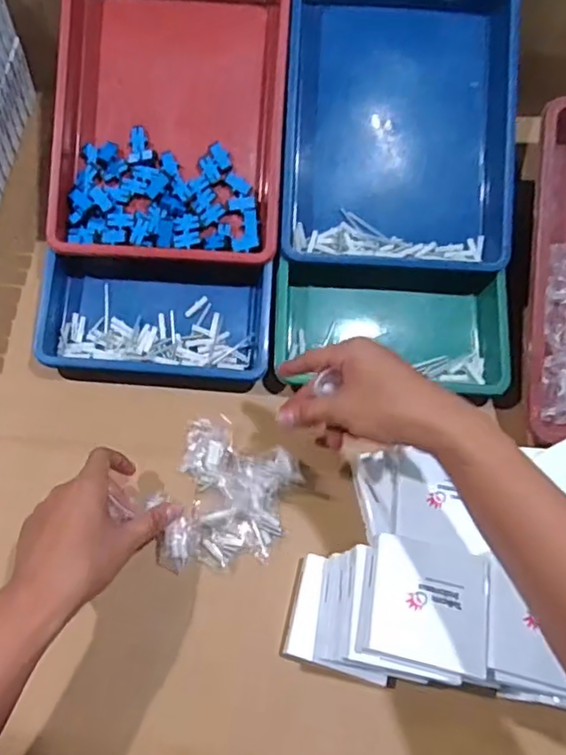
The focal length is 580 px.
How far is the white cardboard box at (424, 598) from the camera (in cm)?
43.5
